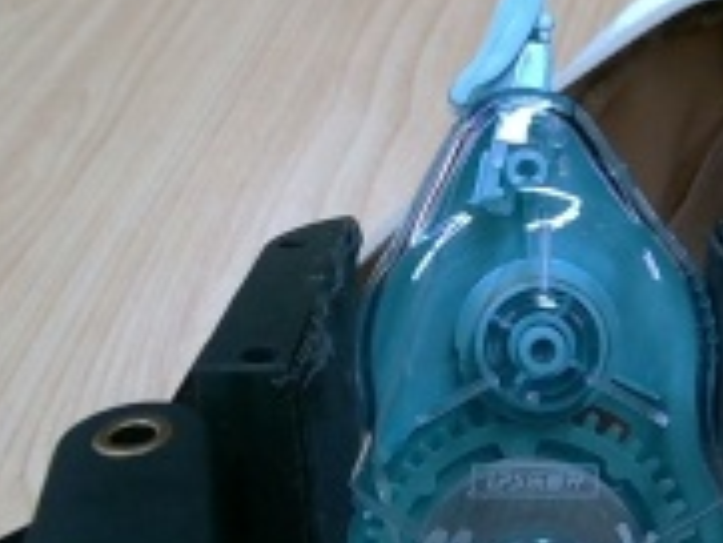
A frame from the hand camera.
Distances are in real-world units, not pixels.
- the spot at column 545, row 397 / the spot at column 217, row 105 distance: 10.0 inches.
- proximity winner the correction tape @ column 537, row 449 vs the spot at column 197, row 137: The correction tape @ column 537, row 449.
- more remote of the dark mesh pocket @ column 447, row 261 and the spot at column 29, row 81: Not in the image.
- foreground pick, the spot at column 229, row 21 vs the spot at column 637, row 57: The spot at column 637, row 57.
